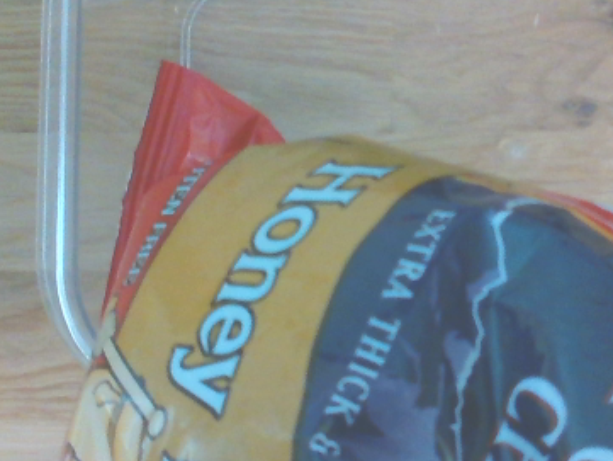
[INFO] the empty container @ <459, 58> z distance from camera: 14.3 inches
[INFO] the point at <257, 7> z distance from camera: 14.7 inches
[INFO] the point at <455, 153> z distance from camera: 14.0 inches
[INFO] the point at <33, 136> z distance from camera: 14.4 inches
